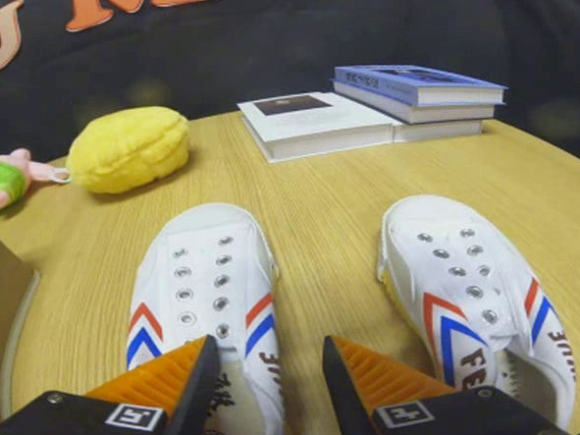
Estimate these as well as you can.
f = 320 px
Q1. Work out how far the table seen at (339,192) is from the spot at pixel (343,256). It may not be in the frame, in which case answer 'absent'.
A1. approximately 0.092 m

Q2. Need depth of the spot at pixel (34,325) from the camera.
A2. approximately 0.185 m

